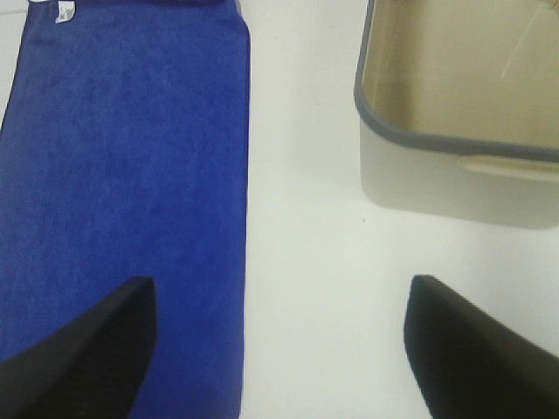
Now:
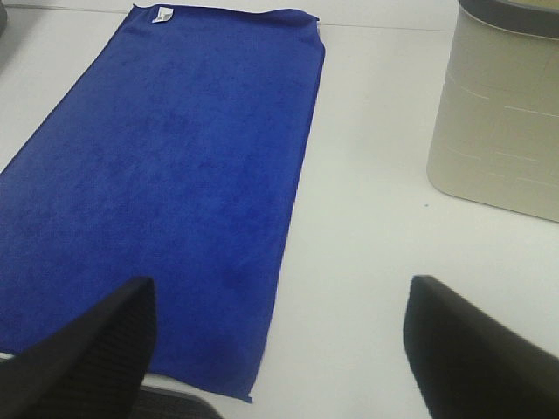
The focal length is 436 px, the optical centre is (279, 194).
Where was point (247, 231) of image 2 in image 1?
[209, 278]
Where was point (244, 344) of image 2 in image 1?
[225, 387]
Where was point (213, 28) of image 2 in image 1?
[124, 20]
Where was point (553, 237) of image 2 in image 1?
[471, 235]
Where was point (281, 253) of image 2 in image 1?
[242, 295]
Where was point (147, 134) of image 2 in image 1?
[92, 183]
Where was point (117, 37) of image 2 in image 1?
[25, 52]
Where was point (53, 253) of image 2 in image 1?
[46, 332]
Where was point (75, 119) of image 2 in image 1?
[16, 176]
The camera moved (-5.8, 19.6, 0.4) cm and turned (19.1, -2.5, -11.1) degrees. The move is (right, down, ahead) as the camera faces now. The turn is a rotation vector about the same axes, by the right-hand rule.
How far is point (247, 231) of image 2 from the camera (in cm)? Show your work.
Same point in image 1: (209, 278)
Lens distortion: small
Without the rotation = (209, 278) rotated by (-19.1, 2.5, 11.1) degrees = (189, 427)
Parallax in y = 427 − 231 = 196 px
Pixels from centre = 427 − 194 = 233 px
Depth = (focal length × move down − pixels from centre × move ahead) / parallax = (436 × 19.6 − 233 × 0.4) / 196 = (8545.6 − 93.2) / 196 = 8452.4 / 196 = 43.1 cm
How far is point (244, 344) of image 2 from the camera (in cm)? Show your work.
Same point in image 1: (225, 387)
Lens distortion: small
Without the rotation = (225, 387) rotated by (-19.1, 2.5, 11.1) degrees = (173, 579)
Parallax in y = 579 − 344 = 235 px
Pixels from centre = 579 − 194 = 385 px
Depth = (focal length × move down − pixels from centre × move ahead) / parallax = (436 × 19.6 − 385 × 0.4) / 235 = (8545.6 − 154) / 235 = 8391.6 / 235 = 35.7 cm
